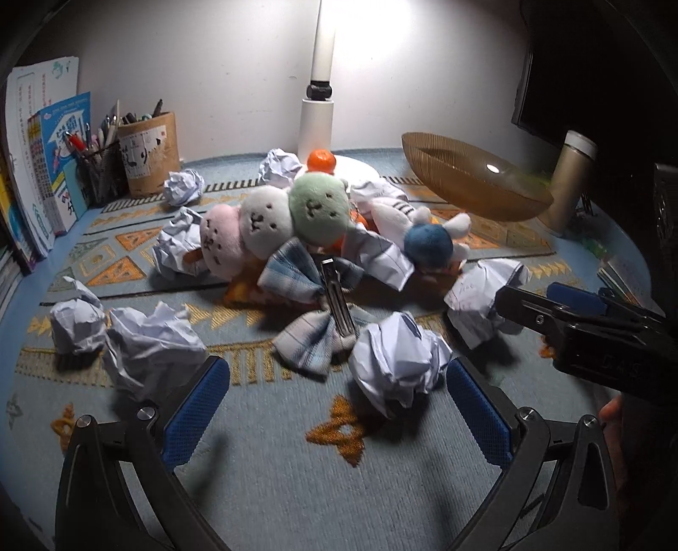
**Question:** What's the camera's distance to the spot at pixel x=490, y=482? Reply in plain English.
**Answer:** The spot at pixel x=490, y=482 is at a depth of 10.1 centimeters.

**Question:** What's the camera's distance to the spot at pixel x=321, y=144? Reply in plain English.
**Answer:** The spot at pixel x=321, y=144 is at a depth of 33.8 centimeters.

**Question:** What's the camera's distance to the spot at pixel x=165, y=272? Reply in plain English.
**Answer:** The spot at pixel x=165, y=272 is at a depth of 18.3 centimeters.

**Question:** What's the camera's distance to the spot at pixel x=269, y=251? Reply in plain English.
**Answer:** The spot at pixel x=269, y=251 is at a depth of 16.3 centimeters.

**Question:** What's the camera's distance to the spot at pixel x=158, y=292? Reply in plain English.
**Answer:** The spot at pixel x=158, y=292 is at a depth of 18.3 centimeters.

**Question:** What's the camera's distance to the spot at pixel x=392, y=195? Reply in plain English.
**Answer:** The spot at pixel x=392, y=195 is at a depth of 24.4 centimeters.

